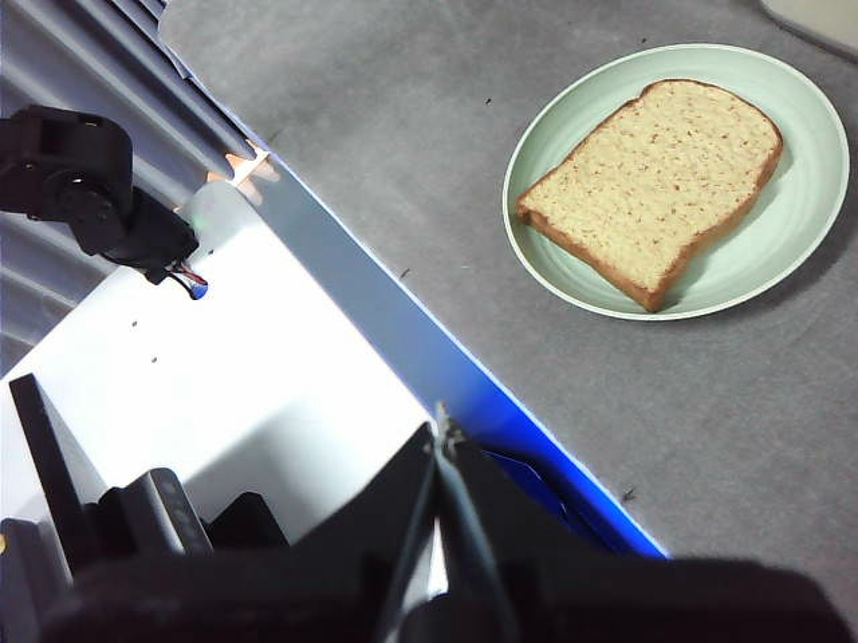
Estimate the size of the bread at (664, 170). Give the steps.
Actual size ≈ 14.0 cm
Edge pixels: (583, 259), (734, 95)
Size in pixels = √((734 - 583)² + (259 - 95)²) = 223 px
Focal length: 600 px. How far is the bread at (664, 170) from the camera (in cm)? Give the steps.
Depth = focal length × actual size / size in pixels = 600 × 14.0 / 223 = 37.7 cm
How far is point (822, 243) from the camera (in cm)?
34.4
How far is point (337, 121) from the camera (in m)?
0.541
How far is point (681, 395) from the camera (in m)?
0.342
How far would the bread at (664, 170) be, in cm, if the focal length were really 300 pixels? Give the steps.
Depth = focal length × actual size / size in pixels = 300 × 14.0 / 223 = 18.8 cm
